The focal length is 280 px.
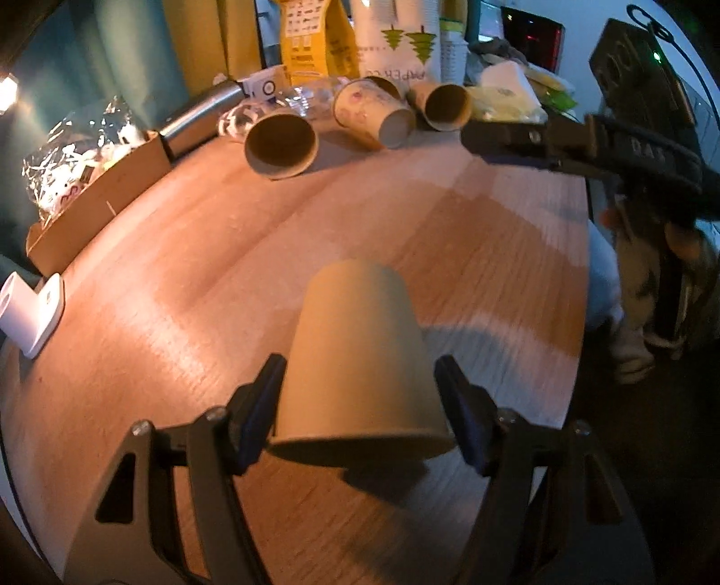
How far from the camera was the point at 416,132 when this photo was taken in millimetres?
314

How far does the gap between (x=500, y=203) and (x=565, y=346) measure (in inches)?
5.71

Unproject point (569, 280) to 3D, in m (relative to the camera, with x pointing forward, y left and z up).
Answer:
(0.174, -0.170, 0.010)

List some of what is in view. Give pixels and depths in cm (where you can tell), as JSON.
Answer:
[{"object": "cardboard tray", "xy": [90, 212]}, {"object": "metal flask", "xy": [198, 119], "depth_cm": 31.4}, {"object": "plain brown paper cup", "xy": [360, 356], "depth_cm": 8.7}, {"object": "wooden table", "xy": [189, 252], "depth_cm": 20.7}]

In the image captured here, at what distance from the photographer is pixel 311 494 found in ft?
0.354

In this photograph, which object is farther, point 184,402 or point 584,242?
point 584,242

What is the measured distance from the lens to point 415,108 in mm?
316

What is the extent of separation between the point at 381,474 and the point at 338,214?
18.9 centimetres

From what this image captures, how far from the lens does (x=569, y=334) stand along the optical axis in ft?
0.489

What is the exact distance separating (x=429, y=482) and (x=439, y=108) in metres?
0.437

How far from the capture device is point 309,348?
0.096m

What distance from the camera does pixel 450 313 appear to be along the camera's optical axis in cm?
16.4

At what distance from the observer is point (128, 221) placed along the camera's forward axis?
0.826 ft

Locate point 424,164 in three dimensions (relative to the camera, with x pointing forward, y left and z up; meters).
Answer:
(0.264, -0.069, 0.135)

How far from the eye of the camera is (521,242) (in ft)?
0.647

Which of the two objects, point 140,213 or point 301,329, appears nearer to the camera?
point 301,329

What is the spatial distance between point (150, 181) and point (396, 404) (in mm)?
427

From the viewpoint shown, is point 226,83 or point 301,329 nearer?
point 301,329
